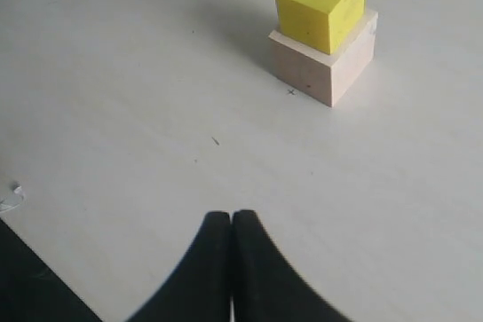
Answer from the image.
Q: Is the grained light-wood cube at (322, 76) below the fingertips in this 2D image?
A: No.
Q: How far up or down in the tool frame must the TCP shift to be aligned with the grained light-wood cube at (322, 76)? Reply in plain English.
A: Move 4.0 centimeters down.
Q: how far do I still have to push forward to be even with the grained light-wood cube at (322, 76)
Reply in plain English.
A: Something like 33.8 centimeters.
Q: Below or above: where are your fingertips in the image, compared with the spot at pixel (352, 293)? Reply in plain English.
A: In the image, the fingertips are above the spot at pixel (352, 293).
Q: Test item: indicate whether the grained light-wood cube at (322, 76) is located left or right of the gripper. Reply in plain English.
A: I'd say right.
